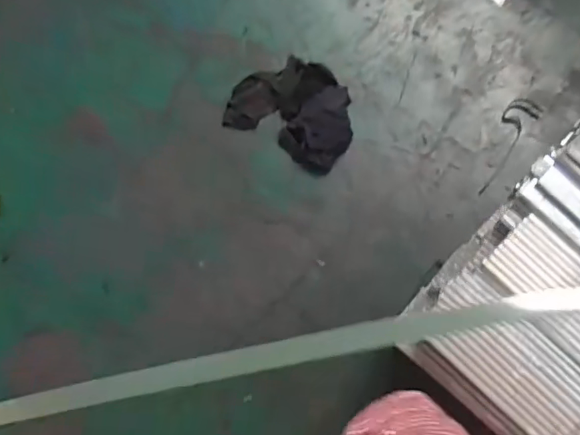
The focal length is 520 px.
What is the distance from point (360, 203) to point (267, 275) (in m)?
0.296

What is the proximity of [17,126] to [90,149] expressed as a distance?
18.8cm

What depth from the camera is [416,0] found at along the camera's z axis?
1.497m

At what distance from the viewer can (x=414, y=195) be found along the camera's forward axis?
1349 mm

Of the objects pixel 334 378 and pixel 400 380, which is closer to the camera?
pixel 400 380

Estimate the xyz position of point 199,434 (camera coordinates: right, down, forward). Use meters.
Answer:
(-0.207, 0.510, 1.217)

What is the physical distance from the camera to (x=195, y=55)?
150.7 cm

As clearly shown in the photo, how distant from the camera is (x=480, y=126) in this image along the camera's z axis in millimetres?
1382

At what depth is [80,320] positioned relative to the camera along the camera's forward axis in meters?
1.335

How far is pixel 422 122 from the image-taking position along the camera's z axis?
1.414m

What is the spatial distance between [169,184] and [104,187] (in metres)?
0.160

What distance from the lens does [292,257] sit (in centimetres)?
132.4

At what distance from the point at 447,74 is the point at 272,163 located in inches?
20.85

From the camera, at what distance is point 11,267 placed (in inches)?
55.90

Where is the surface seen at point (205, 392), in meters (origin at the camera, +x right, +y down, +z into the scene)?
(-0.193, 0.419, 1.248)

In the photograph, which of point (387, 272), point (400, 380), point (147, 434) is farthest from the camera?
point (387, 272)

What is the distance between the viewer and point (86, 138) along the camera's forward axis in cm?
148.6

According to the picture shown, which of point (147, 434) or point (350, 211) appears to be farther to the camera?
point (350, 211)

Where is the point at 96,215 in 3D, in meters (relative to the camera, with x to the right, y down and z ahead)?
(-0.464, 0.011, 1.438)

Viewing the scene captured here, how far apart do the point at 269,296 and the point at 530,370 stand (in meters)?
0.701

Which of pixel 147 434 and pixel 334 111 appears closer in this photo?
pixel 147 434

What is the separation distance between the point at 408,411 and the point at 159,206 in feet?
2.953

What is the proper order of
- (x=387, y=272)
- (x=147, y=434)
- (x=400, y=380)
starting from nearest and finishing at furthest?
(x=400, y=380), (x=147, y=434), (x=387, y=272)
